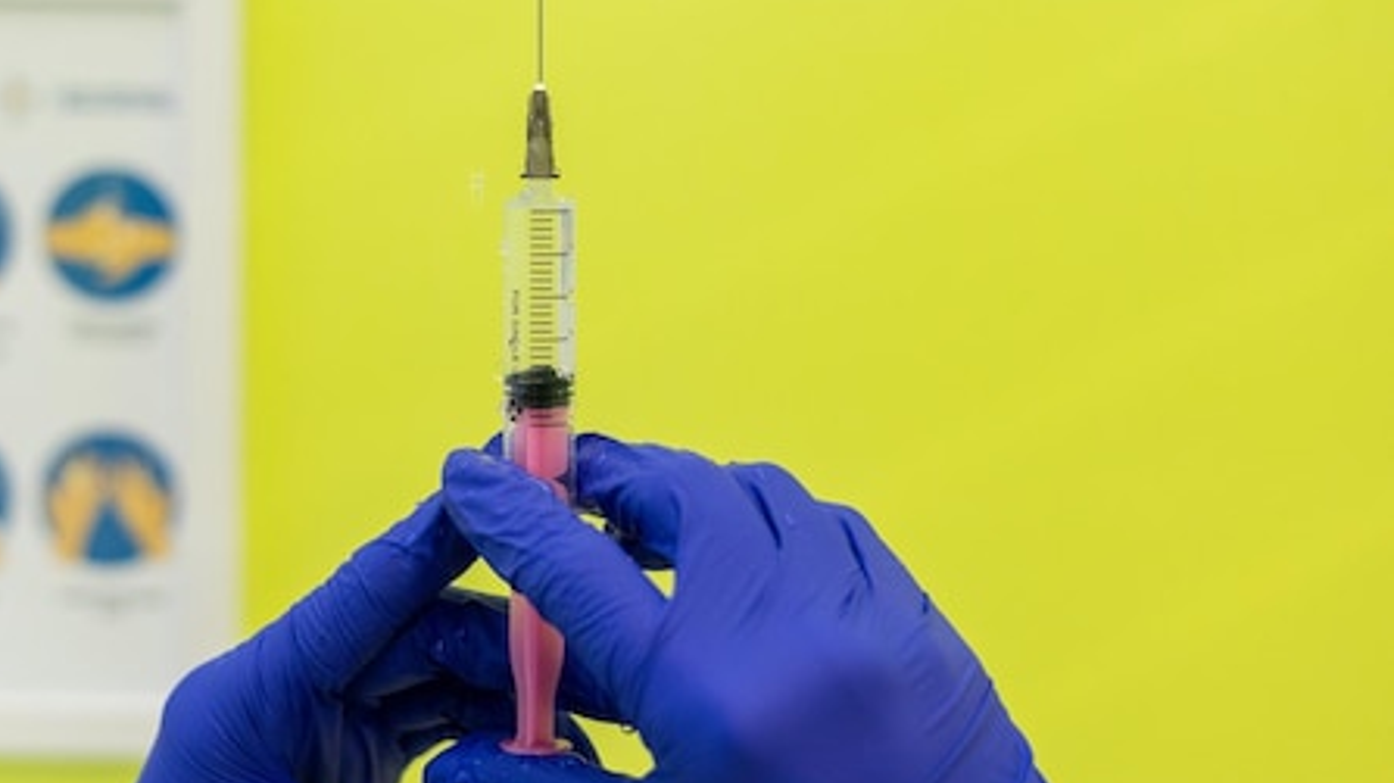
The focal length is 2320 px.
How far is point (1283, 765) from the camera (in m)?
0.498
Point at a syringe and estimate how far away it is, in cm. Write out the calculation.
Position in the image: (541, 400)
Edges: (534, 750), (541, 82)
Apparent span = √((541 - 534)² + (750 - 82)²) = 668 px
True span ≈ 12.5 cm
Distance = focal length · true span / apparent span = 2320 · 12.5 / 668 = 43.4 cm
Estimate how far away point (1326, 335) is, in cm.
49.5
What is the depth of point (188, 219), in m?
0.501
